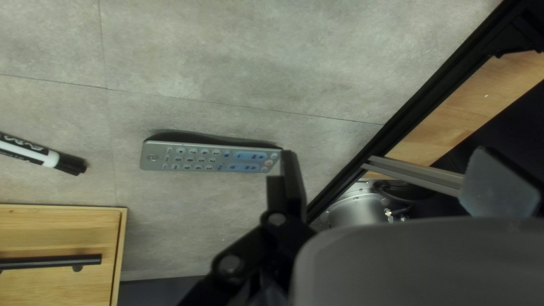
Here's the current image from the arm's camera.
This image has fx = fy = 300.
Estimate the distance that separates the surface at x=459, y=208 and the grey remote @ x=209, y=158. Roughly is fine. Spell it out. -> Three hundred sixty-four millimetres
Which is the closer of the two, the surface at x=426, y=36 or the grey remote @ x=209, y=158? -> The surface at x=426, y=36
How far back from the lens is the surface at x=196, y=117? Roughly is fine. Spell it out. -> Three hundred six millimetres
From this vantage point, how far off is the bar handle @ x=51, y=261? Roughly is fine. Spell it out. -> Three hundred thirty-eight millimetres
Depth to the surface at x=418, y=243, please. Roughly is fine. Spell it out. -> Seventy-nine millimetres
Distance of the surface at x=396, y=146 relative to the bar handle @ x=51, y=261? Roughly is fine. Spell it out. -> Four hundred forty-two millimetres
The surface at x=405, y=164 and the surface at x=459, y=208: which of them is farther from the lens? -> The surface at x=459, y=208
